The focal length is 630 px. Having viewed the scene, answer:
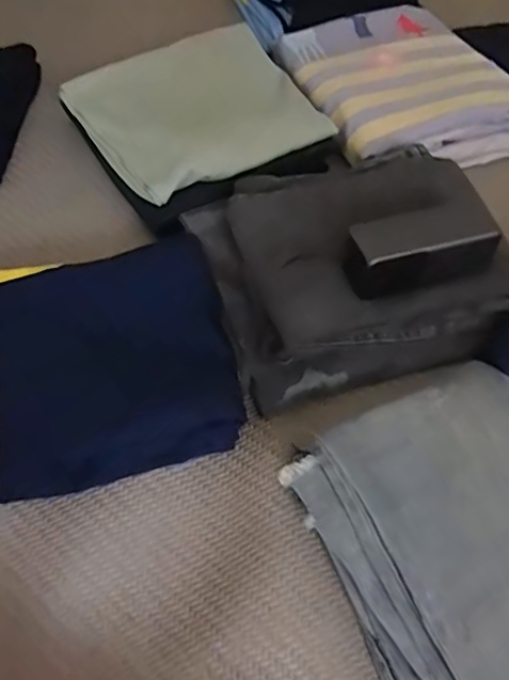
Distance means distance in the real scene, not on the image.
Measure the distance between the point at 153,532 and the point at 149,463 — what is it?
0.053m

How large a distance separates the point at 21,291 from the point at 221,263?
19.2 centimetres

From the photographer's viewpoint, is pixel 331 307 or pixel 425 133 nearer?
pixel 331 307

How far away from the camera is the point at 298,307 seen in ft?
1.807

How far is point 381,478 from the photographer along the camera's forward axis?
48.4 cm

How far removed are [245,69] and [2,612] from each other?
2.062 ft

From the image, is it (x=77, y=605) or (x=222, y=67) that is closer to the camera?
(x=77, y=605)

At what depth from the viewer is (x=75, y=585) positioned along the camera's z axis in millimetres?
477

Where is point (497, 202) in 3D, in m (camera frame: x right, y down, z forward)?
(0.273, -0.155, 0.708)

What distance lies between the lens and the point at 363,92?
78.1 centimetres

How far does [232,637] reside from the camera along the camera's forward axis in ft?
1.495

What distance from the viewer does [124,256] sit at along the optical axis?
61.6cm

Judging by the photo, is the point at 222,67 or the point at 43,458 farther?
the point at 222,67

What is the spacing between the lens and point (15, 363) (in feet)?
1.850

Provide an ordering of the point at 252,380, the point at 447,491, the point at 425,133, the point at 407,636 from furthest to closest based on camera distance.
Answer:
the point at 425,133 > the point at 252,380 > the point at 447,491 > the point at 407,636

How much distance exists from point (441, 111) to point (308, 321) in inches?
13.94

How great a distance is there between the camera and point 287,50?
872 mm

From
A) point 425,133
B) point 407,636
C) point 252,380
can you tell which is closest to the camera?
point 407,636

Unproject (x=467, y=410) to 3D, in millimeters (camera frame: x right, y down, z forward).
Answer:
(173, 57, 519)

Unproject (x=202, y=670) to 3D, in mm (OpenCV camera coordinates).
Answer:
(-36, 228, 445)

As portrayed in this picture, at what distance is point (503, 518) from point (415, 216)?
0.841 feet

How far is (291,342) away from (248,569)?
18.5 centimetres

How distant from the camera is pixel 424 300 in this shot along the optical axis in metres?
0.572
